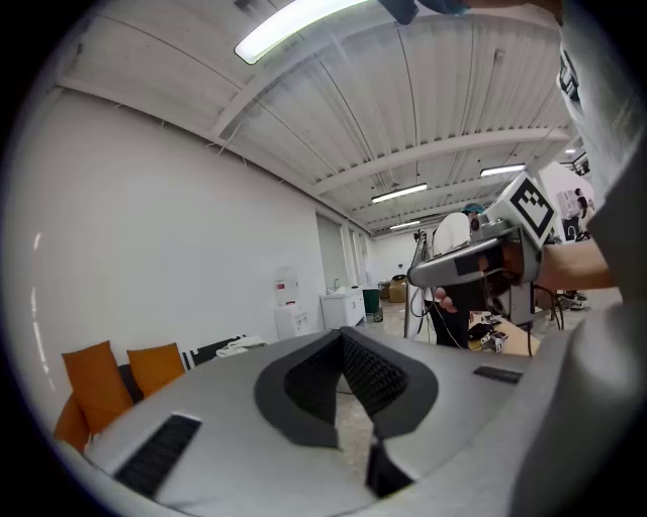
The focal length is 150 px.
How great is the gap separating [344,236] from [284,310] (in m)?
3.074

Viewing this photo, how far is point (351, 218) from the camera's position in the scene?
4289 mm

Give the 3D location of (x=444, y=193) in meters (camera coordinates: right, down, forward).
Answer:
(2.939, -1.590, 3.266)

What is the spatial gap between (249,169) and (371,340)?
2.495m

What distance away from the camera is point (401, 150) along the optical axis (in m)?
2.143

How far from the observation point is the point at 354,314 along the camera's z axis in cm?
275.1

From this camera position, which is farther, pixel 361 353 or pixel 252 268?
pixel 252 268

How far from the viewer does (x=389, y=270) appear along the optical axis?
15.223 feet

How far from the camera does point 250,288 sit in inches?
62.51

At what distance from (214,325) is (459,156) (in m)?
4.565

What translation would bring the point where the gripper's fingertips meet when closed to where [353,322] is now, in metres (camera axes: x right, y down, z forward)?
(0.406, 1.207, 2.543)

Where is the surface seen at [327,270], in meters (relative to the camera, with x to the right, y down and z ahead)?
(-0.083, 0.345, 3.330)

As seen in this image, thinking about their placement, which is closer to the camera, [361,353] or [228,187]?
[361,353]

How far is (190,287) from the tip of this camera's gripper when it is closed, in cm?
156.3

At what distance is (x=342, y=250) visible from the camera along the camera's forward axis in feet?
13.978

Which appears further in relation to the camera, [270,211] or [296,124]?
[270,211]

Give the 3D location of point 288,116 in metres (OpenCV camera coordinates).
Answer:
(-0.512, -1.676, 1.437)

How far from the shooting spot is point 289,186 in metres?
2.659

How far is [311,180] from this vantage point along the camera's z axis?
2772mm

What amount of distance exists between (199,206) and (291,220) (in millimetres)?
1459

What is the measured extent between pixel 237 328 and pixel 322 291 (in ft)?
5.707

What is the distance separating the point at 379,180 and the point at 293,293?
9.383 ft

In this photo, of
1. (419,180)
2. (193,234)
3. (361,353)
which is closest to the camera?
(361,353)

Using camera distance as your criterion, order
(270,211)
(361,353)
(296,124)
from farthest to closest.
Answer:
1. (270,211)
2. (296,124)
3. (361,353)

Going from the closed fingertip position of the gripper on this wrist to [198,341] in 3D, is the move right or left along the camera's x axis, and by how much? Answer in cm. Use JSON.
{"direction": "left", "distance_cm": 115.2}

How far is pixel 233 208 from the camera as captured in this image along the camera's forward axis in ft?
5.170

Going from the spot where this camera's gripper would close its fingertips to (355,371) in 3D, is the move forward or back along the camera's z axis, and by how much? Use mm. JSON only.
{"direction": "back", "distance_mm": 26}
